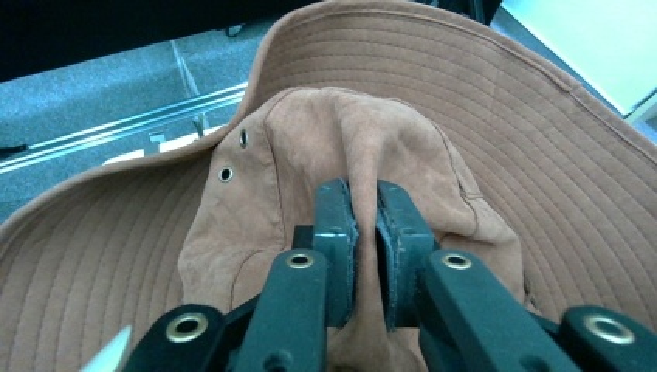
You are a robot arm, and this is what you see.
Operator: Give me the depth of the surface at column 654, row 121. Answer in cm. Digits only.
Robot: 120.1
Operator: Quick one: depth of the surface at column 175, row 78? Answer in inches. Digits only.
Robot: 53.1
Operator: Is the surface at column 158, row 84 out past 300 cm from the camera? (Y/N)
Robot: N
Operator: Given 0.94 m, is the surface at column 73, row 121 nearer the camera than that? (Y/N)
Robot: N
